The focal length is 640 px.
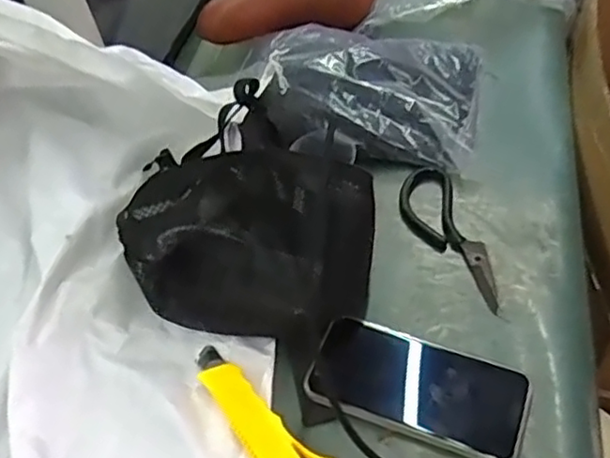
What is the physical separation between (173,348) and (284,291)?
113 mm

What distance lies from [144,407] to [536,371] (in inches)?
12.04

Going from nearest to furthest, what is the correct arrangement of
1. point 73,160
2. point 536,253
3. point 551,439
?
point 551,439 → point 536,253 → point 73,160

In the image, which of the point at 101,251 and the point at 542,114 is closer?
the point at 101,251

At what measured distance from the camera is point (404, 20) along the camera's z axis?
80.2cm

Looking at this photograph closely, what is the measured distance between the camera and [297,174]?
1.707ft

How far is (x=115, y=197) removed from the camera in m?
0.623

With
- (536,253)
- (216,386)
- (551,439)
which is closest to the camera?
(551,439)

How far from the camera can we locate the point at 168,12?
0.975m

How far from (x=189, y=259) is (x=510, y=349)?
0.268m

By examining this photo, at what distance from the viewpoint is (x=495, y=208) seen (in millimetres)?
612

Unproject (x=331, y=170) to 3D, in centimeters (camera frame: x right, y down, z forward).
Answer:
(2.2, -4.7, 51.9)

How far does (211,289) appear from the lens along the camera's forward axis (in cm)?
52.3

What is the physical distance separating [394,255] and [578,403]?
0.197 m

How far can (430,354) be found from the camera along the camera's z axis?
1.663 ft

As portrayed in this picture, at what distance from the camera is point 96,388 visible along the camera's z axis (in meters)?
0.508

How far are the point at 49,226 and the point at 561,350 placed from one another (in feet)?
1.455

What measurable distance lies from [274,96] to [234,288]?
0.249 m

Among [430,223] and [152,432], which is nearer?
[152,432]

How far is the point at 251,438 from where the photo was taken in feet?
1.566

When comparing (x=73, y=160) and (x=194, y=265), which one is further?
(x=73, y=160)

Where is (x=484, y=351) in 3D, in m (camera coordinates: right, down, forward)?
(0.143, 0.098, 0.512)

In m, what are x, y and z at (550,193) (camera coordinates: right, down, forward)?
(0.234, -0.034, 0.613)
